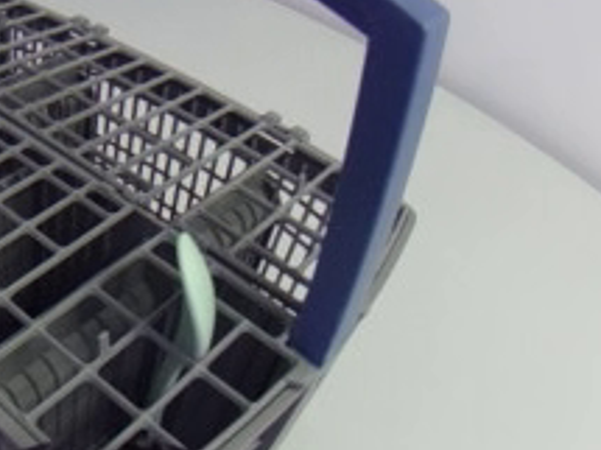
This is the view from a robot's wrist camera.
Less than 50 mm from the camera: is that where the pale green utensil near (191,300) is?
1) No
2) Yes
-> 1) No
Depth of the surface at (146,336) from the viewer?
1) 147 mm
2) 104 mm
-> 1) 147 mm
Measure how far the surface at (124,381) and the pale green utensil near (191,300) are from each other.
1) 51 mm
2) 86 mm
3) 31 mm
4) 19 mm
-> 3) 31 mm
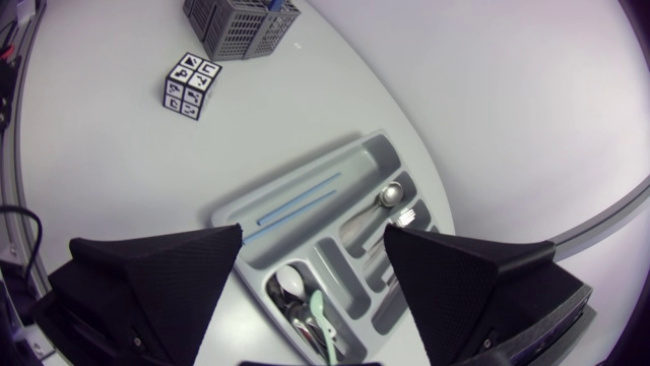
Less than 410 mm from the camera: is that where the pale green spoon near (320,318) is?
1) Yes
2) No
-> 1) Yes
Depth of the surface at (203,106) from the viewer?
1) 485 mm
2) 155 mm
3) 274 mm
-> 3) 274 mm
Measure how far the cube near (191,83) and the tray near (244,207) are from each other.
1) 166 mm
2) 286 mm
3) 55 mm
4) 96 mm
-> 1) 166 mm
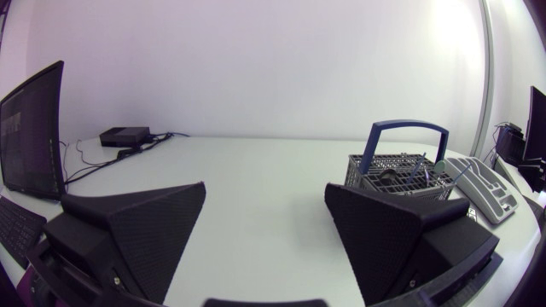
Less than 100 mm from the camera: is that where the basket near (395,174) is?
1) Yes
2) No
-> 2) No
Depth of the surface at (272,120) from the viewer?
1) 2946 mm
2) 779 mm
3) 5727 mm
4) 1515 mm
-> 2) 779 mm
Measure how far the surface at (199,126) and the basket near (395,174) are from each other.
1) 733 mm
2) 1084 mm
-> 1) 733 mm
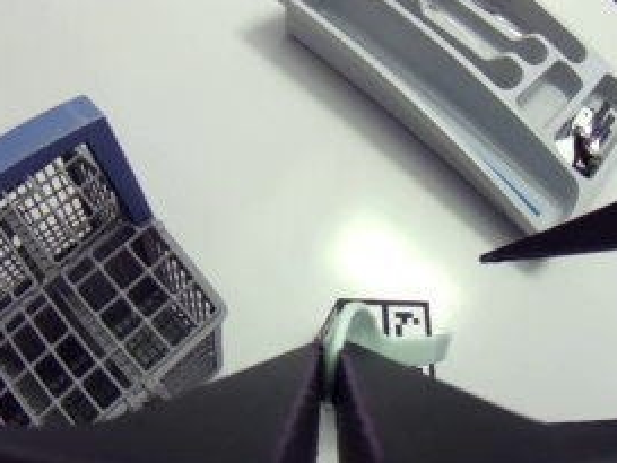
Less than 900 mm from the camera: is that where the surface at (215,68) is?
1) No
2) Yes
-> 2) Yes
Depth of the surface at (550,211) from the viewer?
1) 443 mm
2) 316 mm
3) 226 mm
-> 1) 443 mm
Measure how far the surface at (389,240) and the surface at (215,68) are from each other.
1) 232 mm
2) 148 mm
-> 1) 232 mm
